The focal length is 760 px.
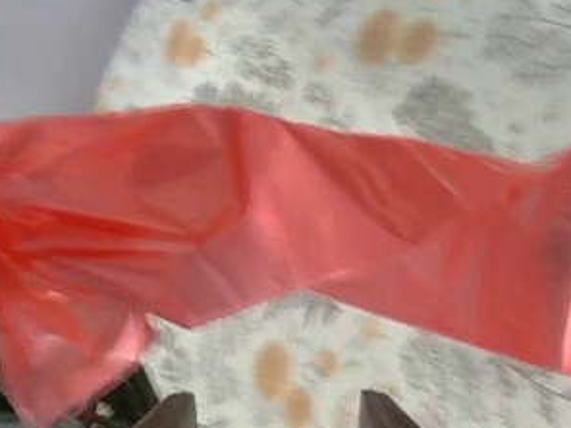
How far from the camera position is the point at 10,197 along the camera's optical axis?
0.157 metres

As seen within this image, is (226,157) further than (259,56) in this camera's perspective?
No

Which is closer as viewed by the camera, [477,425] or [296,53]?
[477,425]

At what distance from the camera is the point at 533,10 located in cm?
43.3

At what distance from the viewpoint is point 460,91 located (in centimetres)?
46.0

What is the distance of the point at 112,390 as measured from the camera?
689mm

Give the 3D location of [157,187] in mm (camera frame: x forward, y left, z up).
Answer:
(178, 30, 6)

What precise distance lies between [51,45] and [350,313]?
0.551 m

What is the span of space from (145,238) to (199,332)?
0.446 meters

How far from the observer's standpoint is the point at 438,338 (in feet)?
1.391

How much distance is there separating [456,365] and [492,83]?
0.161m

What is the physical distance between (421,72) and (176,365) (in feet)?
1.006

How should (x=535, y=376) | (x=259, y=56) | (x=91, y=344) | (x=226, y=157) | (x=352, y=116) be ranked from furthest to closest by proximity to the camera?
(x=259, y=56) → (x=352, y=116) → (x=535, y=376) → (x=226, y=157) → (x=91, y=344)

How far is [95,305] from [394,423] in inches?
2.94

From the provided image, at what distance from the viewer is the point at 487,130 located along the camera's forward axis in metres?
0.436

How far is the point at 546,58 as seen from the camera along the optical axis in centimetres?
41.8

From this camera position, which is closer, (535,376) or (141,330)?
(141,330)

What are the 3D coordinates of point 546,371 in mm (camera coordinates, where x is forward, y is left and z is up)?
(369, -130, -78)

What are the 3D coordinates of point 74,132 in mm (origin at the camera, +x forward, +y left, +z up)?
(174, 48, 18)

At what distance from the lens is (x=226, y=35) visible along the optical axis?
68.0 centimetres

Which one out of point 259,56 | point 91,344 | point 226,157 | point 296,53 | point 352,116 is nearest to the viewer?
point 91,344

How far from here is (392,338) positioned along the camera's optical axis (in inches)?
17.68

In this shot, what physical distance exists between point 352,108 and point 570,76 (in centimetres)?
16.2
